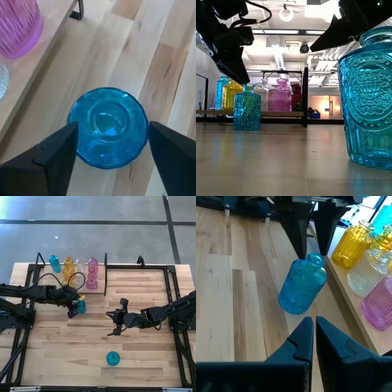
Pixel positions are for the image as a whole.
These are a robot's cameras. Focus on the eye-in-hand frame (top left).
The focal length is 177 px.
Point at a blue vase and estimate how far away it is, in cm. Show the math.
Position in the image: (108, 128)
Opposite edges: (97, 88), (121, 167)
Size in the image = sqrt((121 - 97)**2 + (167 - 88)**2) = 83 px
Physical size ~ 5.3 cm
Depth = focal length * physical size / size in the image = 177 * 5.3 / 83 = 11.3 cm
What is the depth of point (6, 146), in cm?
20.9
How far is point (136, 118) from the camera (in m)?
0.12
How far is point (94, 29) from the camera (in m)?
0.26
